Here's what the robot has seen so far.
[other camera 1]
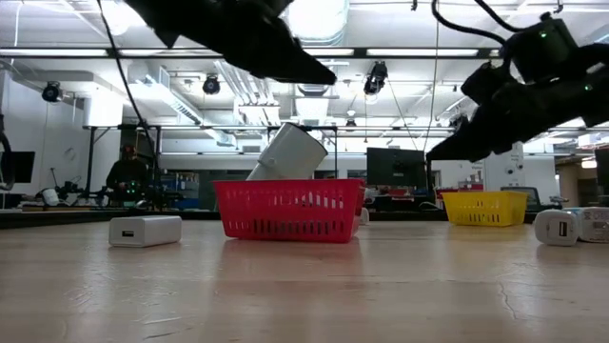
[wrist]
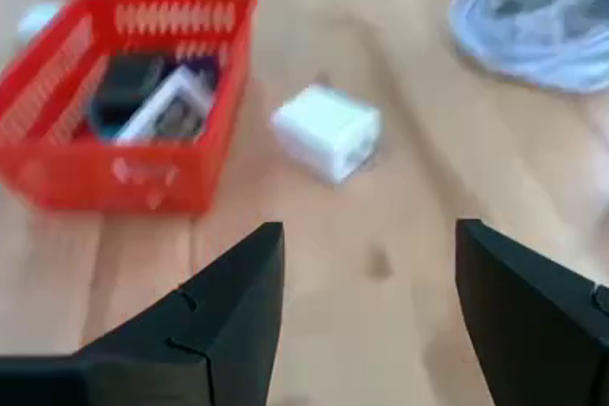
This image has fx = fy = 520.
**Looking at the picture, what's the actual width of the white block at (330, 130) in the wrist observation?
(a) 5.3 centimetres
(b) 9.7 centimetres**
(a)

